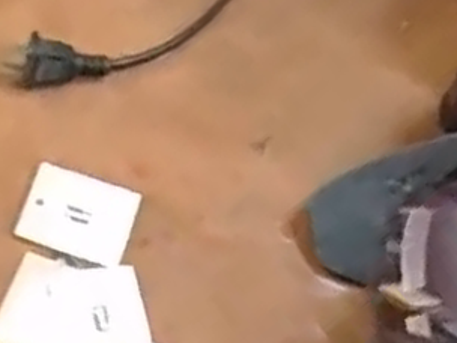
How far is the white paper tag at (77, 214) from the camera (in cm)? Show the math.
Edge pixels: (25, 198), (130, 236)
True span ≈ 5.3 cm
Span in the image = √((130 − 25)² + (236 − 198)²) = 112 px
Focal length ≈ 1050 px
Distance from the camera = focal length × true span / span in the image = 1050 × 5.3 / 112 = 49.7 cm
